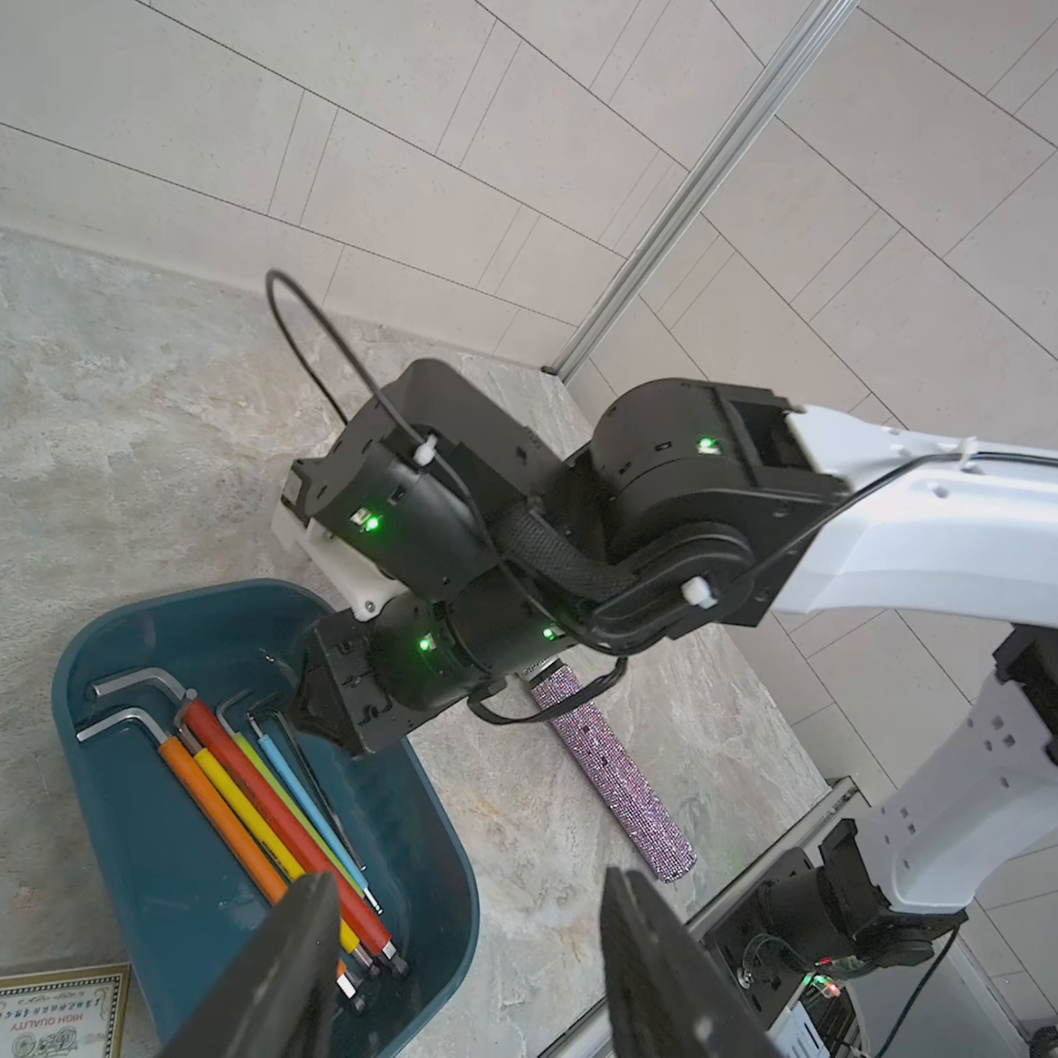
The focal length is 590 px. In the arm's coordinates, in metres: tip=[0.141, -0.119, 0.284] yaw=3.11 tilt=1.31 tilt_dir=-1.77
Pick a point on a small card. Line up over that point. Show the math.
Small card: at (32, 1016)
Going straight down, the gripper lands: below the picture
Gap right in the picture ≈ -0.053 m
Gap up in the picture ≈ 0.014 m
Picture right, in the arm's axes = (cos(yaw), sin(yaw)) = (cos(3.11), sin(3.11)) = (-1.000, 0.032)
Picture up, in the arm's axes = (-sin(yaw), cos(yaw)) = (-0.032, -1.000)
Move = gap right × picture right + gap up × picture up = -0.053 × (-1.000, 0.032) + 0.014 × (-0.032, -1.000) = (0.053, -0.016) m
Target = tip + move = (0.141, -0.119) + (0.053, -0.016) = (0.194, -0.135) m
Distance to move = √(0.053² + (-0.016)²) = 0.055 m
Lined up to begin with (within 0.02 m)? 0.055 ≥ 0.02, so no
